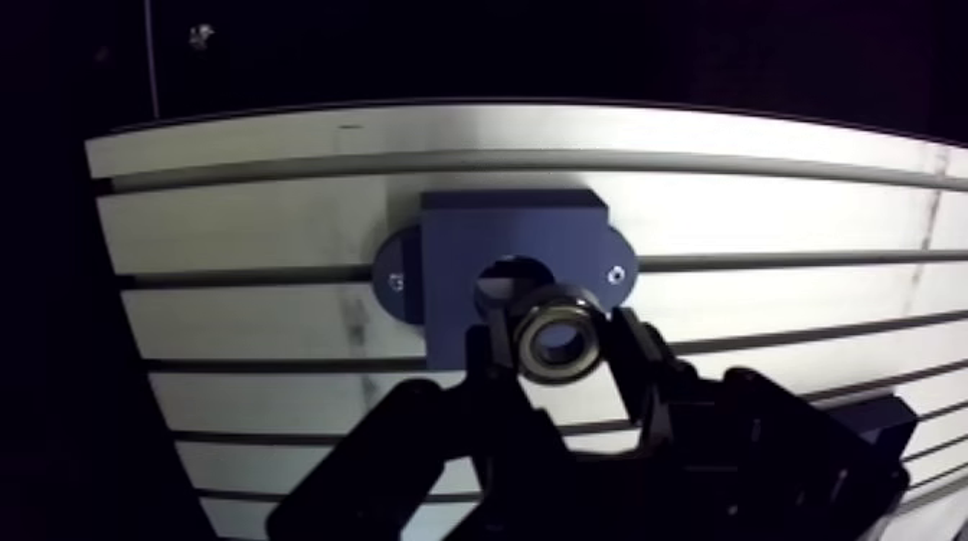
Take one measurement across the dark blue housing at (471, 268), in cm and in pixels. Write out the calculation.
Real size ≈ 10.5 cm
Endpoints: (380, 305), (607, 214)
Size in pixels = √((607 - 380)² + (305 - 214)²) = 245 px
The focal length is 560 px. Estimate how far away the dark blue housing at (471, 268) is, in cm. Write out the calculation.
Depth = focal length × real size / size in pixels = 560 × 10.5 / 245 = 24.0 cm
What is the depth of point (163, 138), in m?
0.213
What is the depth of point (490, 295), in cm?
22.6
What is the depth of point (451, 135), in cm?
22.3
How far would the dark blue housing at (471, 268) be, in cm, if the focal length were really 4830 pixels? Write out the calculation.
Depth = focal length × real size / size in pixels = 4830 × 10.5 / 245 = 207.0 cm
